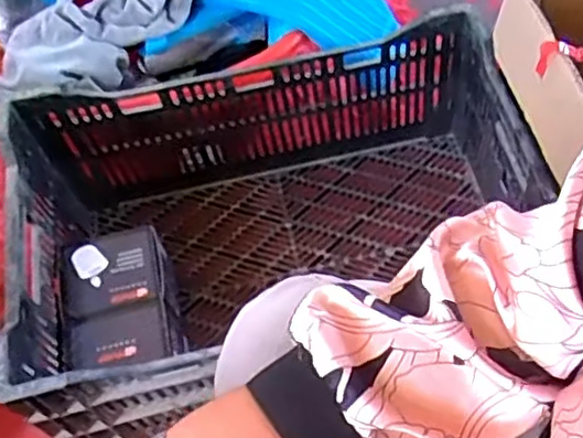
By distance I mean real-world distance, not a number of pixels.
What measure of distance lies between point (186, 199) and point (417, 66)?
0.39 m

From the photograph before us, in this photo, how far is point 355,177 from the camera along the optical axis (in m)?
1.07

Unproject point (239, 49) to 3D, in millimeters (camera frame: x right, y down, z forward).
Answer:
(-70, -241, 1053)

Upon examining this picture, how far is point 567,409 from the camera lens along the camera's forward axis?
0.961 feet

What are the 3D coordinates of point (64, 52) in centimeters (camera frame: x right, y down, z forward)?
(-29.1, -21.4, 99.3)

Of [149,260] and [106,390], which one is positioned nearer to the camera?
[106,390]

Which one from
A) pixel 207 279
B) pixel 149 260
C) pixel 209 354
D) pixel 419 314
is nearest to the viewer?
pixel 419 314

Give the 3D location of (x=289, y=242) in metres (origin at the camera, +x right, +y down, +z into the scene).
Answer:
(-0.001, 0.035, 1.014)

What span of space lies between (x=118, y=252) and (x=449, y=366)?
647 millimetres

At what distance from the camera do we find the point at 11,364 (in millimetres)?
702

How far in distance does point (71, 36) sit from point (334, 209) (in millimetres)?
426

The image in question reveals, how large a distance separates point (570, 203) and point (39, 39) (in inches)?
35.75

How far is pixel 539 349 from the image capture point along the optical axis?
297 millimetres

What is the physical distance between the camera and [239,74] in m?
0.93

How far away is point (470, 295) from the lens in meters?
0.33

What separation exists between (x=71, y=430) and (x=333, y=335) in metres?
0.52

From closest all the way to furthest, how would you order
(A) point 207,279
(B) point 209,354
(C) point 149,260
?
(B) point 209,354 < (C) point 149,260 < (A) point 207,279

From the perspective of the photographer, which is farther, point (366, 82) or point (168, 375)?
point (366, 82)

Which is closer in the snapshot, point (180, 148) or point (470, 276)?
point (470, 276)

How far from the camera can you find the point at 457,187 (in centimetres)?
102.9

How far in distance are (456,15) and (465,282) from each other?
64.5cm

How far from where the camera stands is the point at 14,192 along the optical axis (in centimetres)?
86.9

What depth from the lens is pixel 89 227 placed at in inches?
41.27
